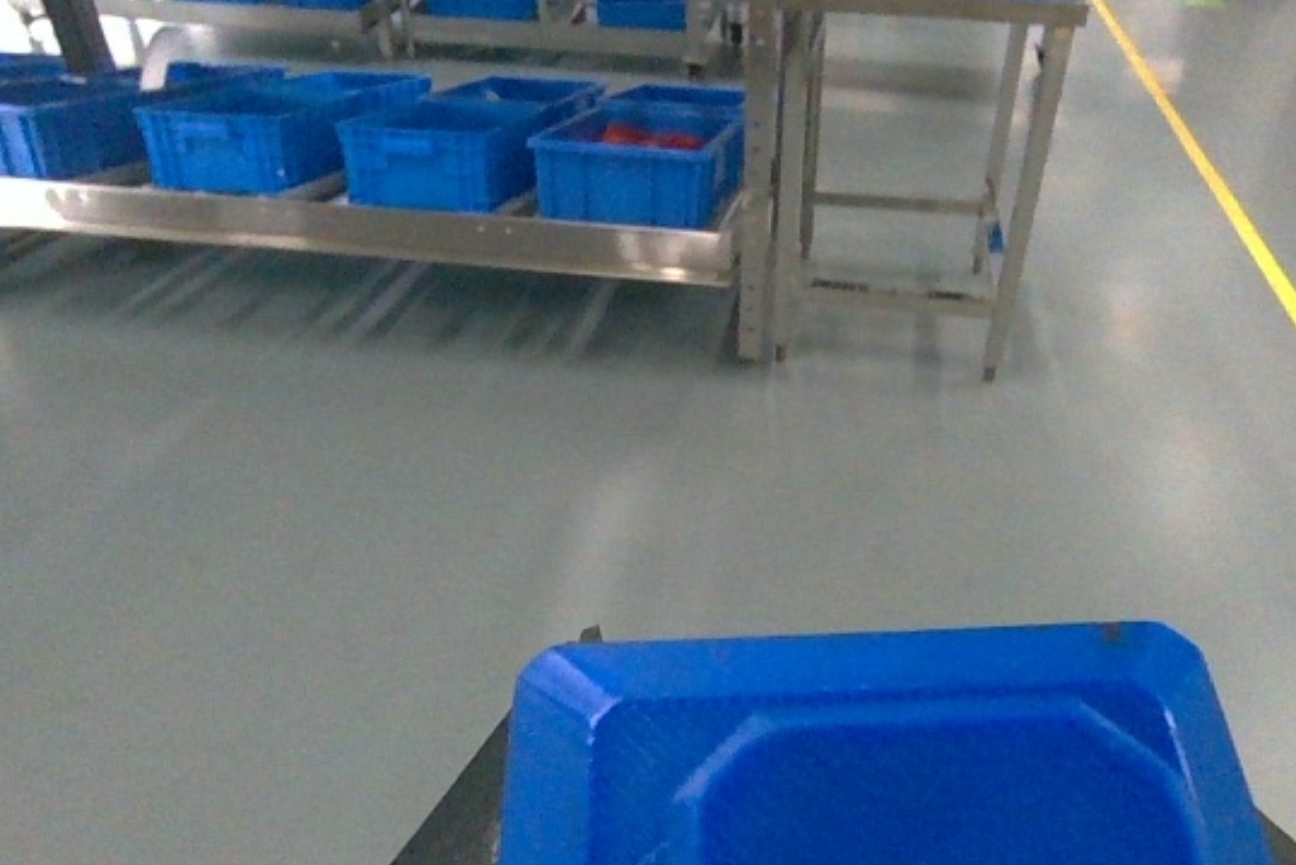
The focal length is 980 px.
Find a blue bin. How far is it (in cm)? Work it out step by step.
Position in the image: (996, 827)
Opposite edges: (502, 825), (1258, 825)
Apparent size = 1258 - 502 = 756 px
Physical size ≈ 5.1 cm
Depth = focal length * physical size / apparent size = 980 * 5.1 / 756 = 6.6 cm
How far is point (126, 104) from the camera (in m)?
2.12
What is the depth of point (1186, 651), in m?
0.07
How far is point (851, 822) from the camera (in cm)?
6.0
